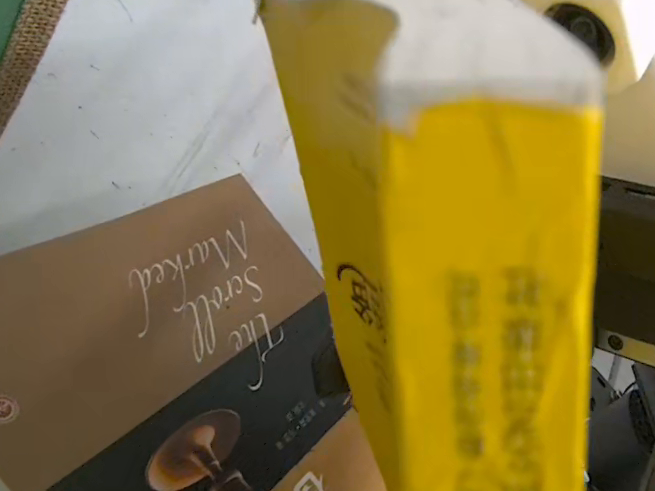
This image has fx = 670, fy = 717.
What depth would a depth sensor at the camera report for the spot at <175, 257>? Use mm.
about 276 mm
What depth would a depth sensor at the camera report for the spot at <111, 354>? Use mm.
about 239 mm
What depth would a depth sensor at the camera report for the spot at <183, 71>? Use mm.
about 475 mm
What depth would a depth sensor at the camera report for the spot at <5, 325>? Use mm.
about 225 mm
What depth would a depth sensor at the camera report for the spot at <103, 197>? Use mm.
about 382 mm
